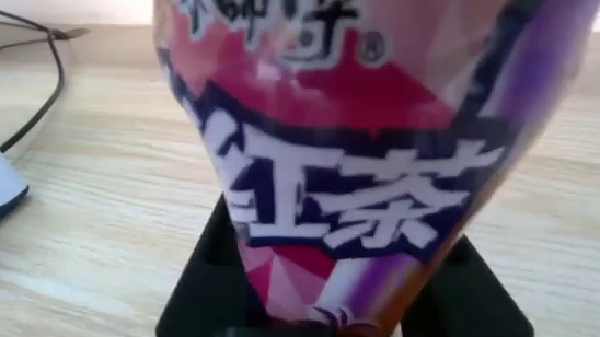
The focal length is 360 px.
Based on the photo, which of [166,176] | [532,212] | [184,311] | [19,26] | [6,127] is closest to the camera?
[184,311]

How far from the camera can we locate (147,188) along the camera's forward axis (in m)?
0.242

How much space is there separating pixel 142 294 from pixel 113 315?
0.052 feet

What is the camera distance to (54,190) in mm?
249

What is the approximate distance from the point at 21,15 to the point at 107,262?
0.589m

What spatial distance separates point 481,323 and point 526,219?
0.154 m

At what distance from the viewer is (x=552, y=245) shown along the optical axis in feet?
0.599

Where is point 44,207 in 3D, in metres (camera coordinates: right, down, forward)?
(-0.171, 0.026, 0.237)

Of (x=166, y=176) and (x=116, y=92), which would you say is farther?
(x=116, y=92)

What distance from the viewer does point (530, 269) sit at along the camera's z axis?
17.4 centimetres

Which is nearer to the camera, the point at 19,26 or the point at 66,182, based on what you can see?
the point at 66,182

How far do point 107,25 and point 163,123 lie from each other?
32.2cm

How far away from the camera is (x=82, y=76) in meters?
0.392

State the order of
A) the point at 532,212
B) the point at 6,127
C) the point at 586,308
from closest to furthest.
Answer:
the point at 586,308, the point at 532,212, the point at 6,127

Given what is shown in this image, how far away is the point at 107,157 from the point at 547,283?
291 millimetres

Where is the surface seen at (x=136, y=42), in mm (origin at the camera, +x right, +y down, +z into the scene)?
(-208, -160, 453)

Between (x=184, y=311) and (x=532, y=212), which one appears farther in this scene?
(x=532, y=212)

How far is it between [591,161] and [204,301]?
253mm

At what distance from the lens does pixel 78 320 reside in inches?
6.86

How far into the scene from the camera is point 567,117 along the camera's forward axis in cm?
25.6

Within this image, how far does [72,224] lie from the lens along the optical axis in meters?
0.223

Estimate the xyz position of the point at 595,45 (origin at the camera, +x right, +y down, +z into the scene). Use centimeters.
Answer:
(26.6, -11.1, 32.7)

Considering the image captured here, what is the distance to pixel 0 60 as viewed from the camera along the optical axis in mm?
456
